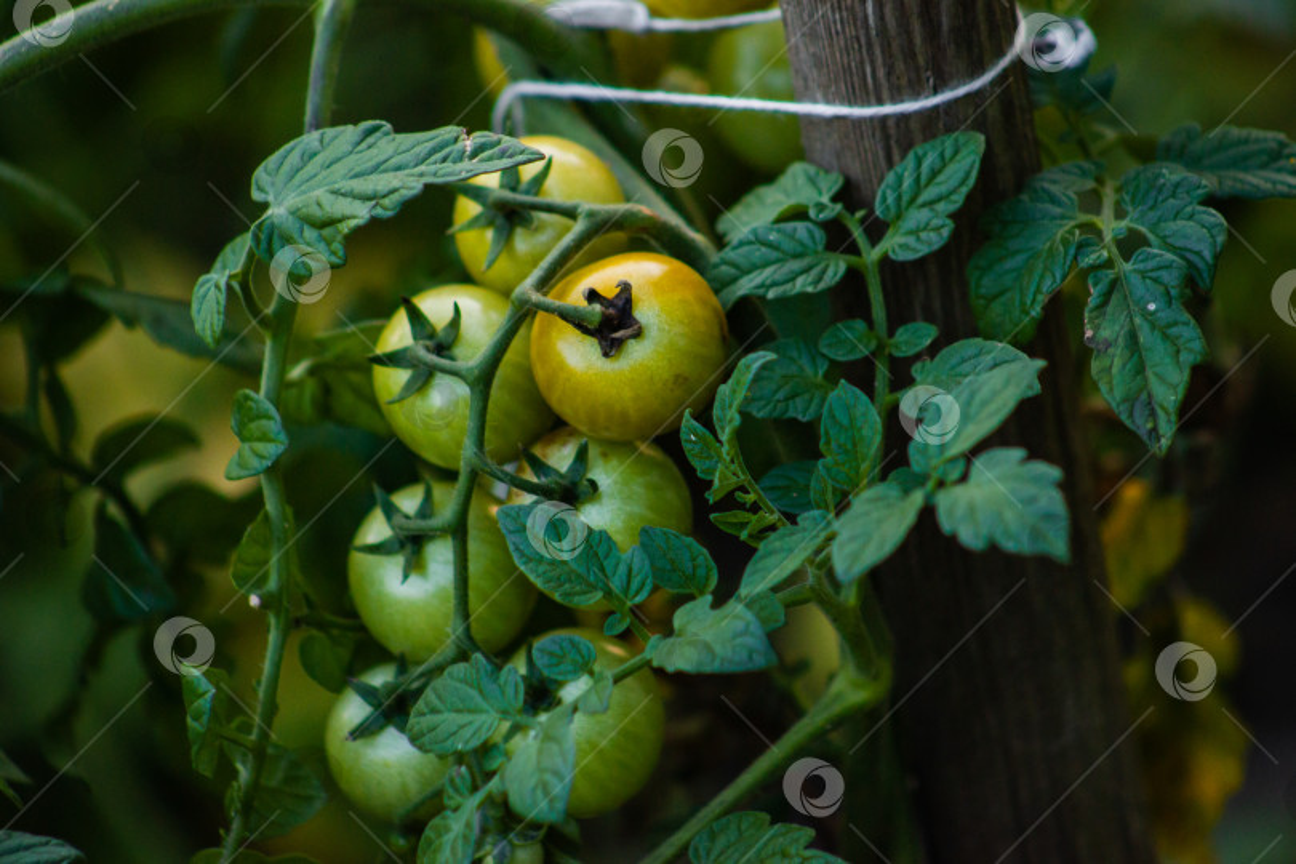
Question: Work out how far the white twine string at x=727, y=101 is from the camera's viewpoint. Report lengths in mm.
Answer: 438 millimeters

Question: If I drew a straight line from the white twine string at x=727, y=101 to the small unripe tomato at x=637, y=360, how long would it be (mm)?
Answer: 94 millimeters

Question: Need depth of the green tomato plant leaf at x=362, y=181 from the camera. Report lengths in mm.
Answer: 364 millimeters

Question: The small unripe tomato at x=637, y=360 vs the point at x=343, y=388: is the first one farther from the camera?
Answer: No

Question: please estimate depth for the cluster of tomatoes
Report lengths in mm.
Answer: 429 millimeters

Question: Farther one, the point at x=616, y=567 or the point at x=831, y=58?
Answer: The point at x=831, y=58

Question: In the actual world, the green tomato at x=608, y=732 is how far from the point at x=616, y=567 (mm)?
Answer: 59 millimeters

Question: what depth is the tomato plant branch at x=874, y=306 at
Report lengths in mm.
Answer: 398 millimeters

